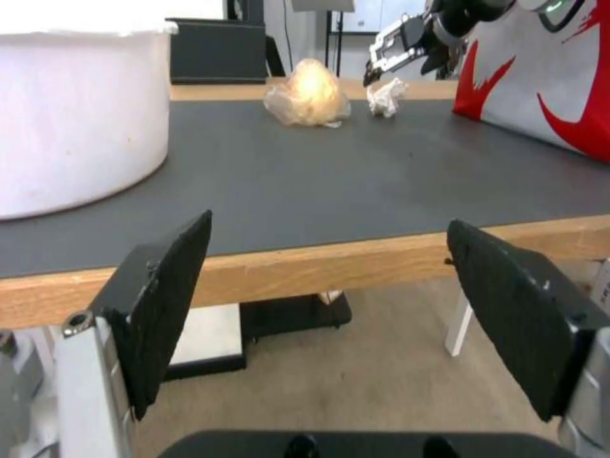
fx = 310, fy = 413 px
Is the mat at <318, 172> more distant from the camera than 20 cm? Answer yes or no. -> yes
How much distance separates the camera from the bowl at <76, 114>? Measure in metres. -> It's about 0.198 m away.
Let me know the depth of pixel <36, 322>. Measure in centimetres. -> About 18.0 cm from the camera.
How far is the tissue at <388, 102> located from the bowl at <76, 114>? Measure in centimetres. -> roughly 39.0 cm
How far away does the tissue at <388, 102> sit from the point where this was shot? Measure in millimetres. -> I'd say 461 mm.
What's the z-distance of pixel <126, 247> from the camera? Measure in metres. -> It's roughly 0.197 m from the lens.
